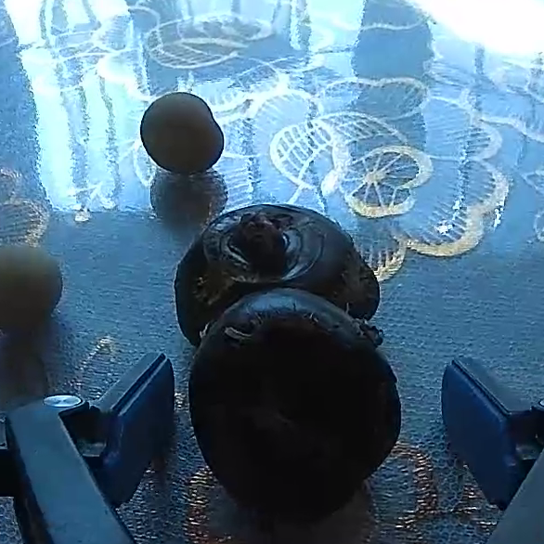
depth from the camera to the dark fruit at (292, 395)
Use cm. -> 12.2 cm
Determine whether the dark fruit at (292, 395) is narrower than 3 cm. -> no
